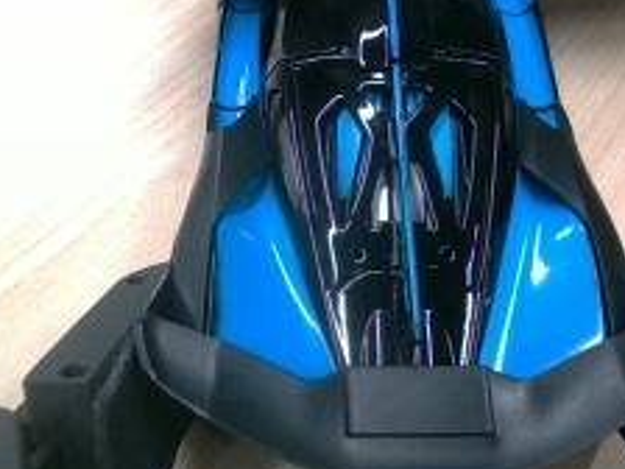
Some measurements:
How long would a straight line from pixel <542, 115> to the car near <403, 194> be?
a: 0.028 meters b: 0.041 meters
a
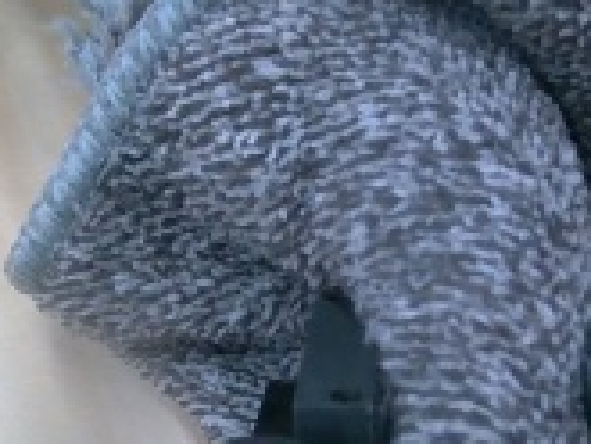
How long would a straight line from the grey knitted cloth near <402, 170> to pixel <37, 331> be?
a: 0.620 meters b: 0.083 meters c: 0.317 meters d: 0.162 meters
b
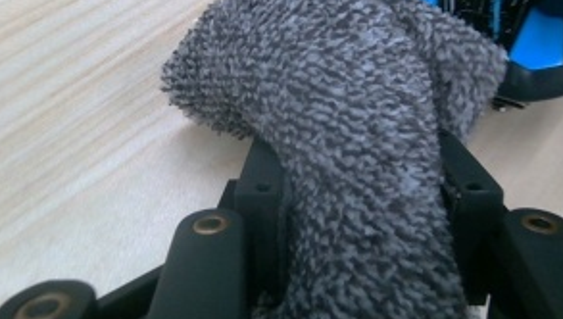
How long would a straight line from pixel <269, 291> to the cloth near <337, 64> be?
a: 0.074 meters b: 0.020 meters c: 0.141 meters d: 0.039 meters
d
